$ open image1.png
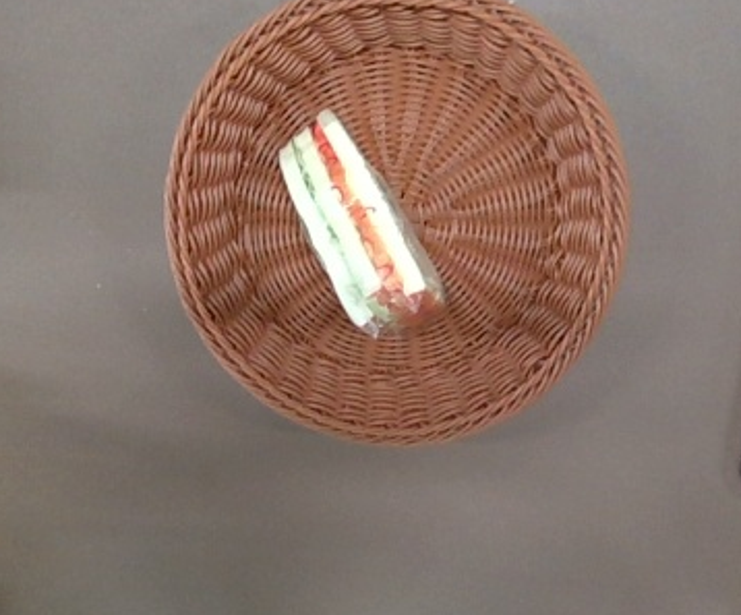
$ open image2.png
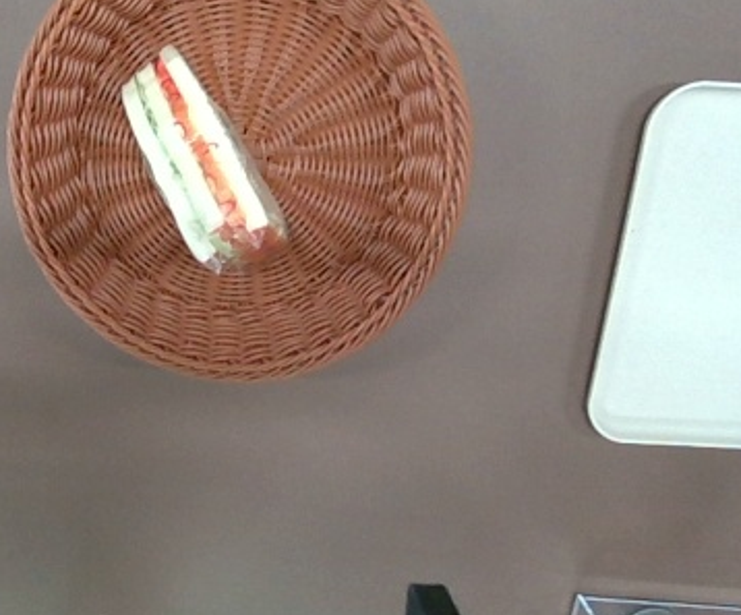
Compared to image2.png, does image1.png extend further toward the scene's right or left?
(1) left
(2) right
1

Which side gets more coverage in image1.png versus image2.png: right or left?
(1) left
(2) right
1

